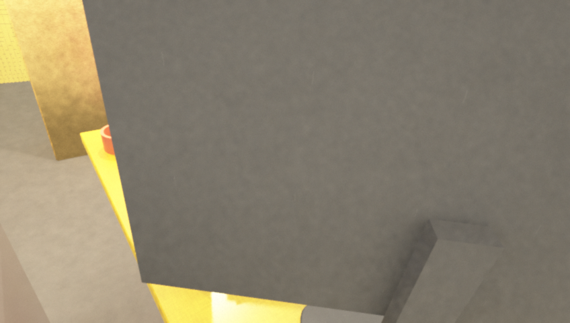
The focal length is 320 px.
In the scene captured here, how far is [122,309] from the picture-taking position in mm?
1270

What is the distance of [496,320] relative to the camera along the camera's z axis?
35.6cm

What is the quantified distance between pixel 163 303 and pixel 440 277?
15.68 inches

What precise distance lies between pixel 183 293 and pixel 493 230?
1.434 feet

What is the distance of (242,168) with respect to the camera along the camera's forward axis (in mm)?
276

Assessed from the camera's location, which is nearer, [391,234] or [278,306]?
[391,234]

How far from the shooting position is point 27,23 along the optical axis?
5.373 feet

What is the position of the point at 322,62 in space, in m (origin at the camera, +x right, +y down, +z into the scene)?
(0.026, -0.068, 0.223)

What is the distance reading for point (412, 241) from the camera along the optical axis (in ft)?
0.998

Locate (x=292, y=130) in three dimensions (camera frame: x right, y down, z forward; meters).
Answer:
(0.006, -0.025, 0.252)

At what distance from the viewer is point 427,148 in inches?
9.89

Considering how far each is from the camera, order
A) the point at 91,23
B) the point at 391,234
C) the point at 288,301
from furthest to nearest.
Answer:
the point at 288,301 → the point at 391,234 → the point at 91,23

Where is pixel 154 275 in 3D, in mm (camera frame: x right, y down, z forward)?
(-147, 129, 363)

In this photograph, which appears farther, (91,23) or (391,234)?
(391,234)

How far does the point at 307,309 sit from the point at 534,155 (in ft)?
1.229

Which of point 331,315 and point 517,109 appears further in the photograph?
point 331,315

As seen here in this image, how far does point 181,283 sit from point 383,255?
225 mm

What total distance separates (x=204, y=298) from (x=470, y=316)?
0.367m

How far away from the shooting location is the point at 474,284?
0.289m

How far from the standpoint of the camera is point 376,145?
0.254m

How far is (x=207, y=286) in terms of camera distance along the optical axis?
0.365m

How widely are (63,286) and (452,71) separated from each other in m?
1.619

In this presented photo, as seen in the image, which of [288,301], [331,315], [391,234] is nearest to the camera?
[391,234]
